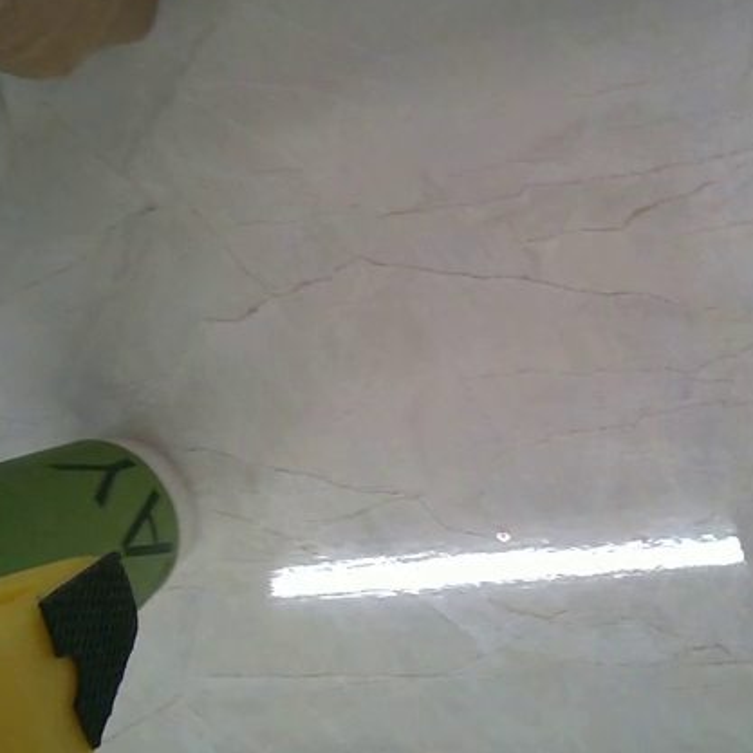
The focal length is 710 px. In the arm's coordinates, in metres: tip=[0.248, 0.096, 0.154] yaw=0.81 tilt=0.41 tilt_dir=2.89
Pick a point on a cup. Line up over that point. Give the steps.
Cup: pixel (92, 497)
Spot straight below the gripper: (568, 385)
Offset right in the image ≈ -0.150 m
Offset up in the image ≈ -0.032 m
Image right, in the arm's axes = (cos(yaw), sin(yaw)) = (cos(0.81), sin(0.81)) = (0.689, 0.724)
Image up, in the arm's axes = (-sin(yaw), cos(yaw)) = (-0.724, 0.689)
Move = offset right * image right + offset up * image up = -0.150 * (0.689, 0.724) + (-0.032) * (-0.724, 0.689) = (-0.080, -0.131) m
New position = tip + move = (0.248, 0.096) + (-0.080, -0.131) = (0.168, -0.035) m
Length of the move = sqrt((-0.080)^2 + (-0.131)^2) = 0.153 m
Lined up already (within 0.02 m)? 0.153 >= 0.02, so no
